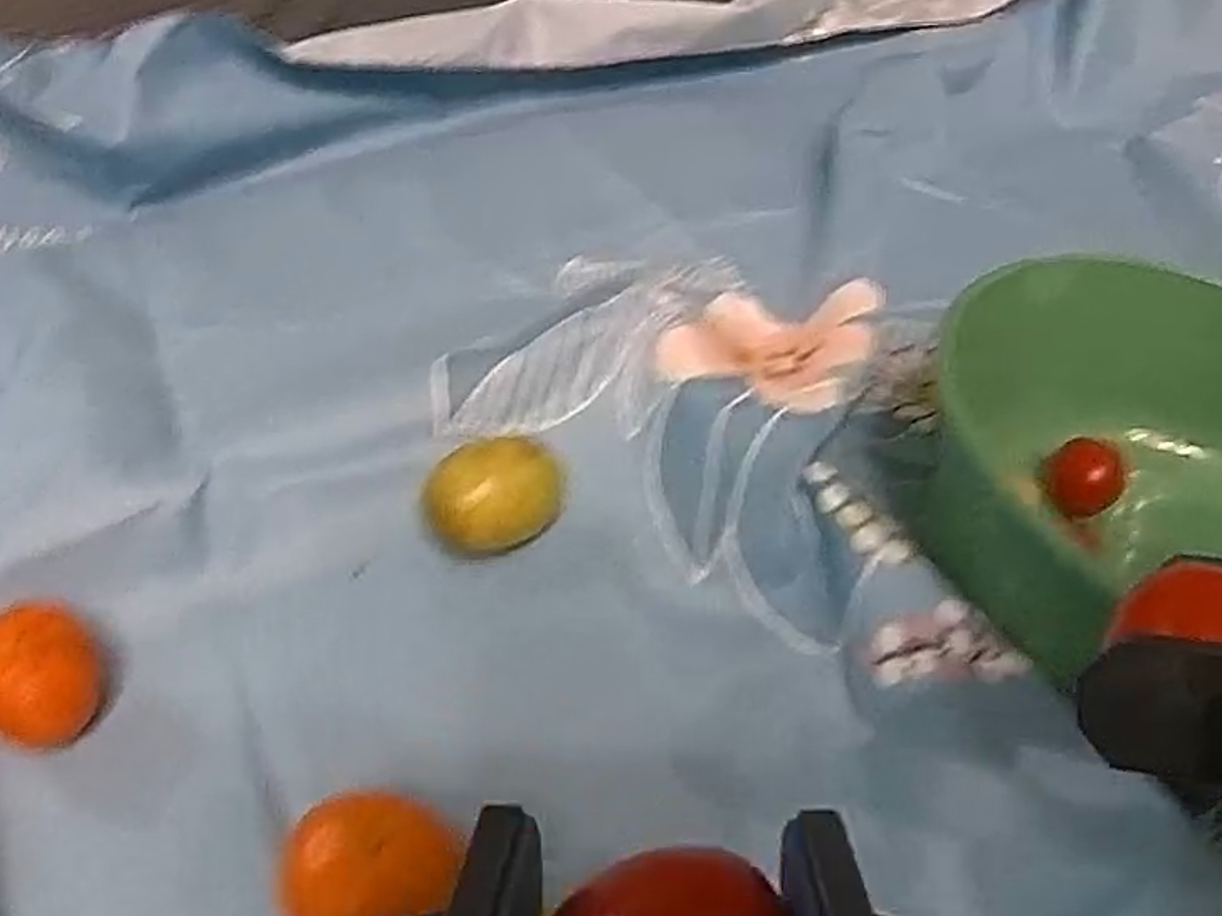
Which side of centre would the orange @ (370,869) appear on in a copy of this photo wrongly mirrored left-to-right once, right or left?
right
After mirroring the image left-to-right, which would appear higher, the orange @ (370,869) or the yellow-green fruit @ (493,491)?
the yellow-green fruit
